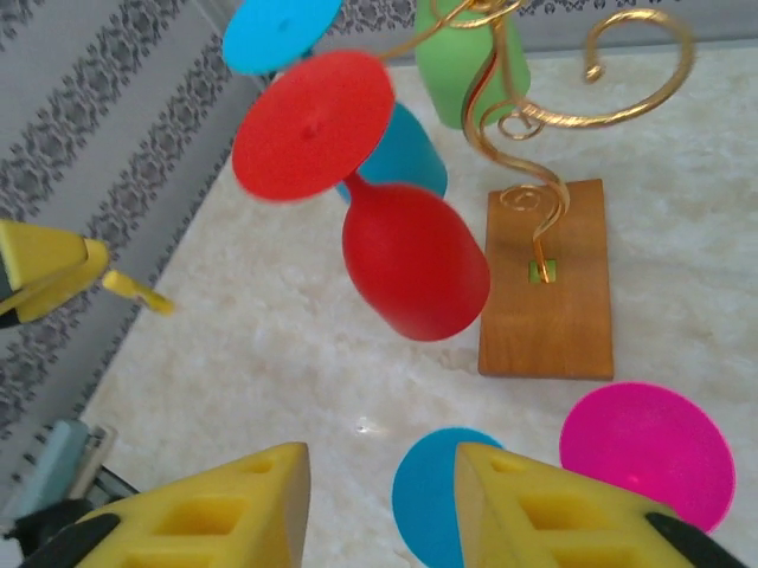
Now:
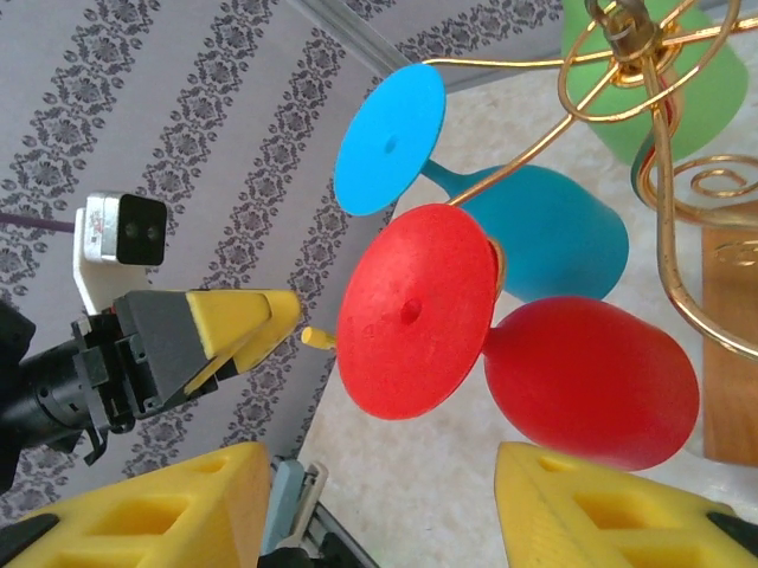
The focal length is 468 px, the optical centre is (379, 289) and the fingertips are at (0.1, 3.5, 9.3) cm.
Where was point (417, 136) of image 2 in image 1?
[314, 16]
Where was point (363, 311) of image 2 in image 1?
[266, 125]
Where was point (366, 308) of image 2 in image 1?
[270, 123]
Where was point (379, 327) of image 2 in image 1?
[282, 141]
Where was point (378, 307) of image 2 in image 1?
[282, 123]
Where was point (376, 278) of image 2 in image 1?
[283, 102]
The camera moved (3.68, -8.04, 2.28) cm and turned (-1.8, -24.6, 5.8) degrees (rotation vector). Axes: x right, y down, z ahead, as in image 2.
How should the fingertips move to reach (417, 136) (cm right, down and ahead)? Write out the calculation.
Match in image 1: (314, 16)
Lens distortion: small
With the camera's turn undone = (314, 16) rotated by (1.8, 24.6, -5.8) degrees = (490, -12)
Disparity in y = -12 - 136 = -148 px
Pixels from centre = -12 - 289 = -301 px
Depth = (focal length * move down - pixels from centre * move ahead) / disparity = (468 * (-8.04) - (-301) * 2.28) / (-148) = (-3762.72 - (-686.28)) / (-148) = -3076.44 / (-148) = 20.8 cm
Right of the camera = (x - centre x) * depth / focal length = (417 - 379) * 20.8 / 468 = 1.7 cm
Down from the camera = (y - centre y) * depth / focal length = (136 - 289) * 20.8 / 468 = -6.8 cm
From the fingertips = (right, down, depth) - fingertips = (1.7, -6.8, 20.8) - (0.1, 3.5, 9.3) = (1.6, -10.3, 11.5) cm
Between the fingers? no
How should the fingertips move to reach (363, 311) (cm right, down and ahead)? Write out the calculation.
Match in image 1: (266, 125)
Lens distortion: small
With the camera's turn undone = (266, 125) rotated by (1.8, 24.6, -5.8) degrees = (453, 113)
Disparity in y = 113 - 311 = -198 px
Pixels from centre = 113 - 289 = -176 px
Depth = (focal length * move down - pixels from centre * move ahead) / disparity = (468 * (-8.04) - (-176) * 2.28) / (-198) = (-3762.72 - (-401.28)) / (-198) = -3361.44 / (-198) = 17.0 cm
Right of the camera = (x - centre x) * depth / focal length = (363 - 379) * 17.0 / 468 = -0.6 cm
Down from the camera = (y - centre y) * depth / focal length = (311 - 289) * 17.0 / 468 = 0.8 cm
From the fingertips = (right, down, depth) - fingertips = (-0.6, 0.8, 17.0) - (0.1, 3.5, 9.3) = (-0.7, -2.7, 7.7) cm
Between the fingers? no
